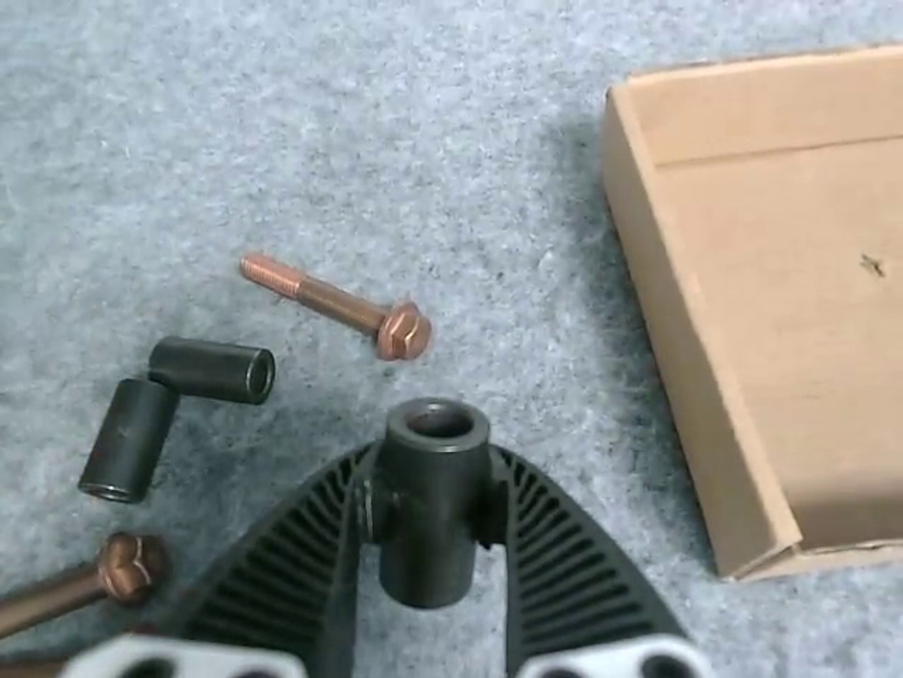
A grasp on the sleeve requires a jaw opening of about 2.4 centimeters.
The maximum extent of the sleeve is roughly 3.9 centimeters.
